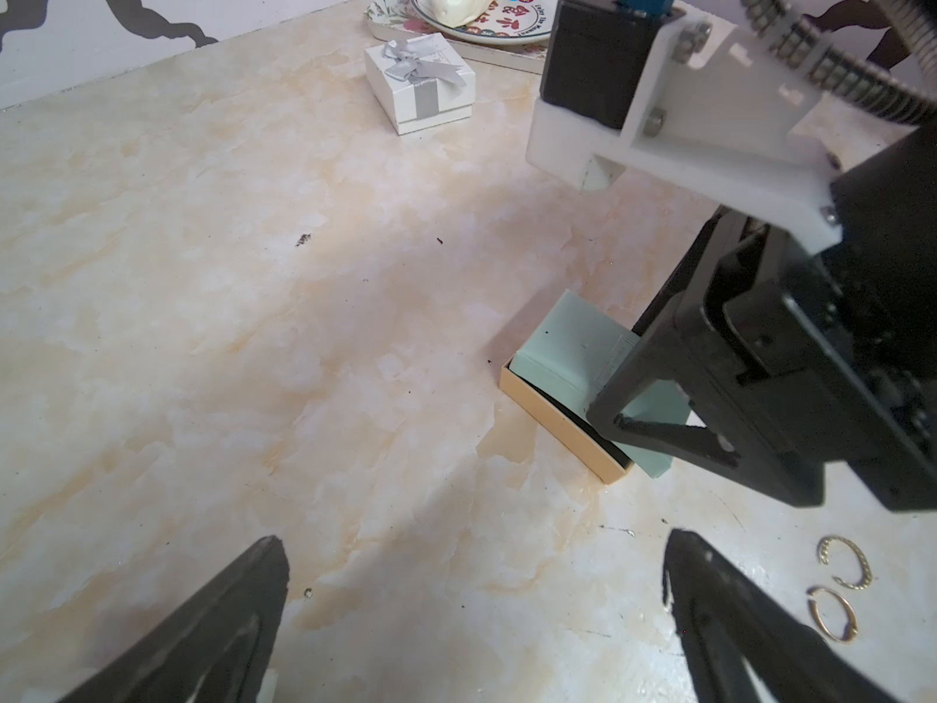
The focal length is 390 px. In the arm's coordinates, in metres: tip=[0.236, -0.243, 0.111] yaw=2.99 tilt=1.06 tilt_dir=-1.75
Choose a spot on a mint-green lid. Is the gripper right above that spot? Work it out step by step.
Mint-green lid: pixel (568, 347)
Where the gripper would land: (465, 584)
Offset right in the picture ~ 0.049 m
Offset up in the picture ~ 0.089 m
Picture right, in the arm's axes = (cos(yaw), sin(yaw)) = (cos(2.99), sin(2.99)) = (-0.989, 0.151)
Picture up, in the arm's axes = (-sin(yaw), cos(yaw)) = (-0.151, -0.989)
Move = offset right * picture right + offset up * picture up = 0.049 * (-0.989, 0.151) + 0.089 * (-0.151, -0.989) = (-0.062, -0.081) m
Goal = tip + move = (0.236, -0.243) + (-0.062, -0.081) = (0.174, -0.324) m
Length of the move = sqrt((-0.062)**2 + (-0.081)**2) = 0.102 m
Lined up (within 0.02 m)? 0.102 >= 0.02, so no
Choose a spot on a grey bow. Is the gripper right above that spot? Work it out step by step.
Grey bow: pixel (414, 74)
Where the gripper would land: (465, 584)
Offset right in the picture ~ -0.044 m
Offset up in the picture ~ 0.340 m
Picture right, in the arm's axes = (cos(yaw), sin(yaw)) = (cos(2.99), sin(2.99)) = (-0.989, 0.151)
Picture up, in the arm's axes = (-sin(yaw), cos(yaw)) = (-0.151, -0.989)
Move = offset right * picture right + offset up * picture up = -0.044 * (-0.989, 0.151) + 0.340 * (-0.151, -0.989) = (-0.008, -0.343) m
Goal = tip + move = (0.236, -0.243) + (-0.008, -0.343) = (0.228, -0.586) m
Length of the move = sqrt((-0.008)**2 + (-0.343)**2) = 0.343 m
Lined up (within 0.02 m)? 0.343 >= 0.02, so no
